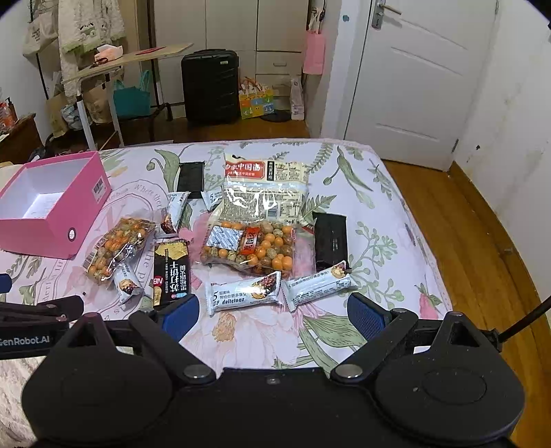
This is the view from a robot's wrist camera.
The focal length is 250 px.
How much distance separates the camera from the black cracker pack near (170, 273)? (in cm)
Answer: 35.4 cm
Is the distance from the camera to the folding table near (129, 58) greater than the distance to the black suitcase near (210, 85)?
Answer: nope
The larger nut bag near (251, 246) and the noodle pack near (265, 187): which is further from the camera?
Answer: the noodle pack
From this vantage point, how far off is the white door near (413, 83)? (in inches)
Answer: 43.3 in
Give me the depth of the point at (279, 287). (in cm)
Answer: 34.2 cm
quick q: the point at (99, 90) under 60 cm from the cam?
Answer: nope
